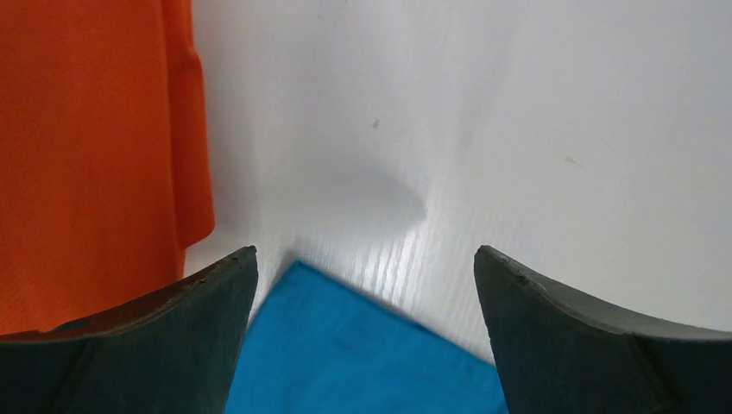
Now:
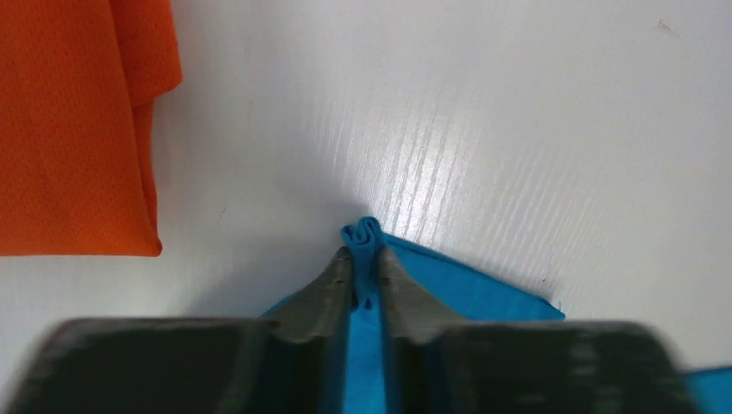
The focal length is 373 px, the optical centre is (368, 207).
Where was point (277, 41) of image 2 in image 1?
[285, 189]
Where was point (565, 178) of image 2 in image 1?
hidden
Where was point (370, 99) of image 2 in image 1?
[356, 225]
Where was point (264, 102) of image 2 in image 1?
[274, 232]
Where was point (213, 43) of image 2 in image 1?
[236, 193]
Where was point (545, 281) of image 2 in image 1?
hidden
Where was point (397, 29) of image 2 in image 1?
[375, 175]
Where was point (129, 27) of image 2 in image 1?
[182, 198]
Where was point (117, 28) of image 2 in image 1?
[174, 199]
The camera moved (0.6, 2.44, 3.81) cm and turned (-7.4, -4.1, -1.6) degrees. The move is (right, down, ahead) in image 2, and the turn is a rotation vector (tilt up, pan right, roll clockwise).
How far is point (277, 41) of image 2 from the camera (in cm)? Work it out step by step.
In image 1: (285, 189)
Lens distortion: small
Without the rotation = (285, 189) rotated by (7.4, 4.1, 1.6) degrees = (313, 139)
Shift in y = 139 − 41 = 98 px
Pixels from centre = 139 − 207 = -68 px
Depth = (focal length × move down − pixels from centre × move ahead) ÷ shift = (373 × 2.44 − (-68) × 3.81) ÷ 98 = (910.12 − (-259.08)) ÷ 98 = 1169.2 ÷ 98 = 11.9 cm
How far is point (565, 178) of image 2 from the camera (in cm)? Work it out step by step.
In image 1: hidden, so can't triangulate
Estimated depth ≈ 16.0 cm
